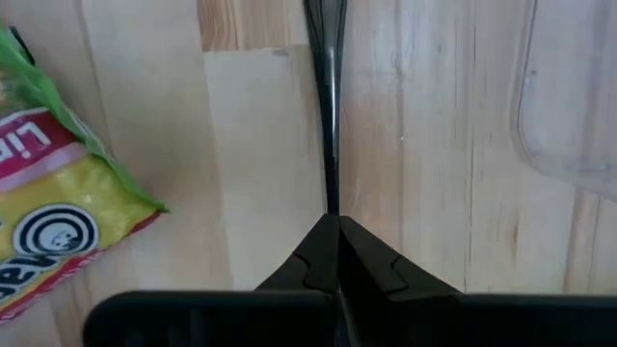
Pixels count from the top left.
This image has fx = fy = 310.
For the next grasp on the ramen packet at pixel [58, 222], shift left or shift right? Going by the photo, left.
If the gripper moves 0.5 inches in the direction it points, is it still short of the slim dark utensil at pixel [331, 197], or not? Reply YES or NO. YES
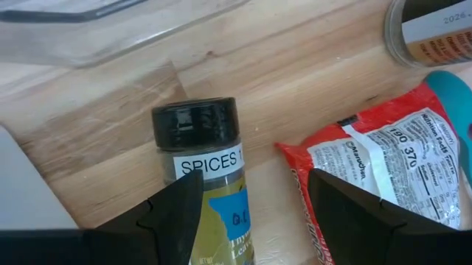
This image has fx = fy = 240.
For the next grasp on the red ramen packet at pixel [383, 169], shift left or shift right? Going by the photo, right.
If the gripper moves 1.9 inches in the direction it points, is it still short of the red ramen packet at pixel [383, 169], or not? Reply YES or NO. NO
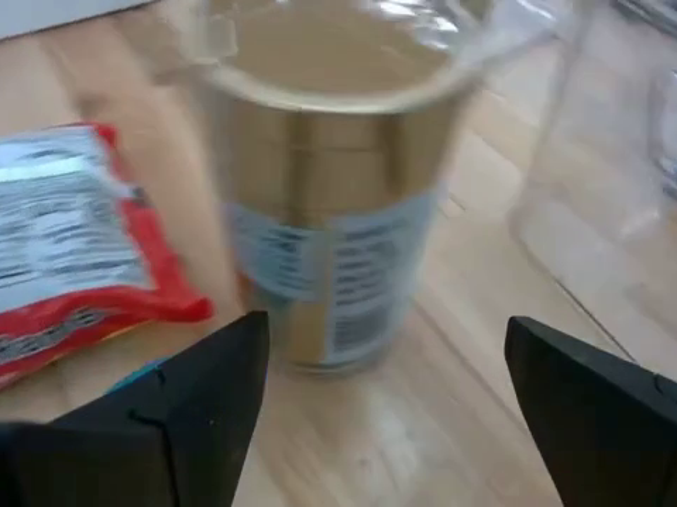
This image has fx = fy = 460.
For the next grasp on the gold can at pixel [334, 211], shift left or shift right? Going by the photo, left.
